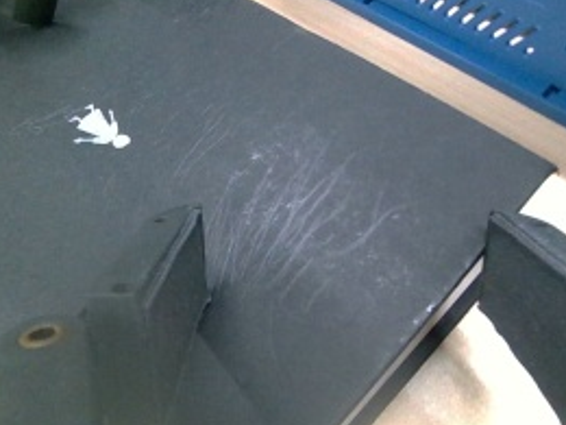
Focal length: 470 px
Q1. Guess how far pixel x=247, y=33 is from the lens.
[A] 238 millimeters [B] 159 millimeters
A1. B

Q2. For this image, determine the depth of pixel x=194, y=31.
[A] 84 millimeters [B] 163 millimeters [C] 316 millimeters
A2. B

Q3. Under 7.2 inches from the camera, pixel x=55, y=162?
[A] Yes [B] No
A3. A

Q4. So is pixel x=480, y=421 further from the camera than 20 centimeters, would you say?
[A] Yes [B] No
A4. B

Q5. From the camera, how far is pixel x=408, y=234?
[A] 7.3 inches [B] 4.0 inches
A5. B

